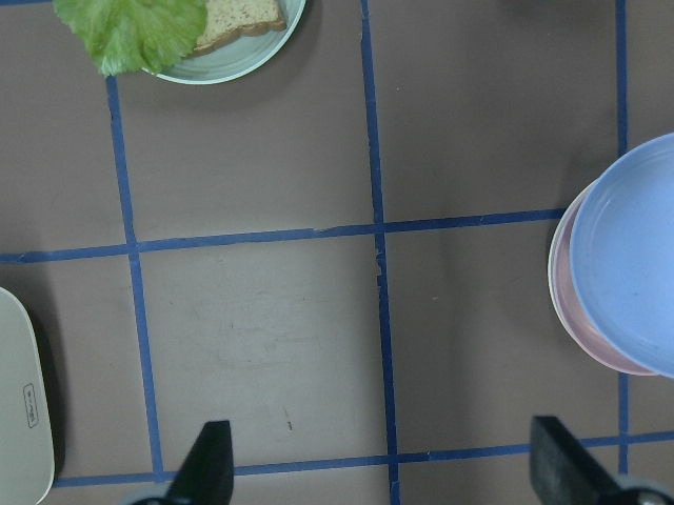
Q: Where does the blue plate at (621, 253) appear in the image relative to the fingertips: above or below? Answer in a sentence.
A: In the image, the blue plate at (621, 253) is above the fingertips.
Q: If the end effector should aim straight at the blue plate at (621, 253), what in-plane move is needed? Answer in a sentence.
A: Before approaching the blue plate at (621, 253), the arm must first move 259 mm right and 23 mm up.
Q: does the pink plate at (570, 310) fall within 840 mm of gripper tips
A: Yes
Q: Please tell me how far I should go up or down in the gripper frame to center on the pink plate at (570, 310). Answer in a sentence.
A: The up/down move of the end effector in its own frame that lines it up with the pink plate at (570, 310) is 32 mm down.
